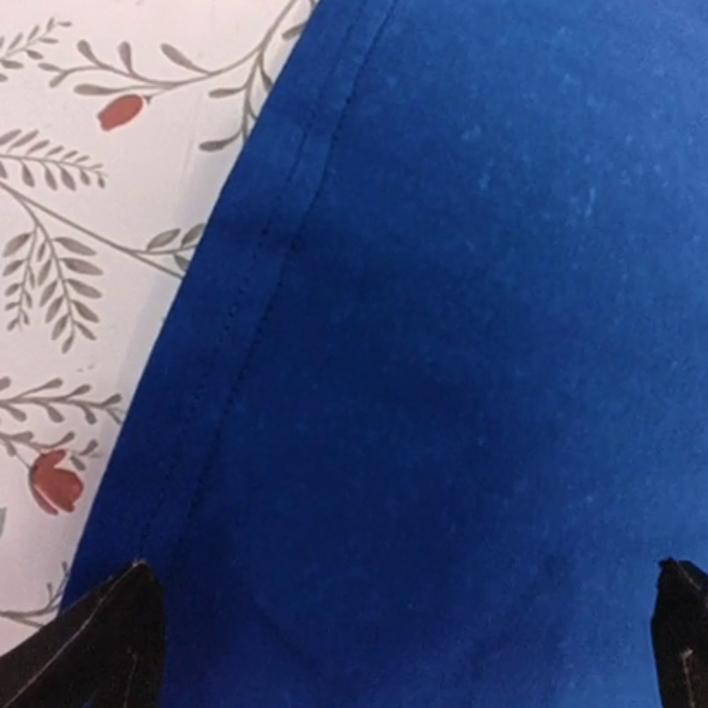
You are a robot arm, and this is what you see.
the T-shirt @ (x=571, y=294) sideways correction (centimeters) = 3.7 right
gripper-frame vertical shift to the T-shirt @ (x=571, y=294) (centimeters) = 3.2 up
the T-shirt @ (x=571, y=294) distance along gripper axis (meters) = 0.058
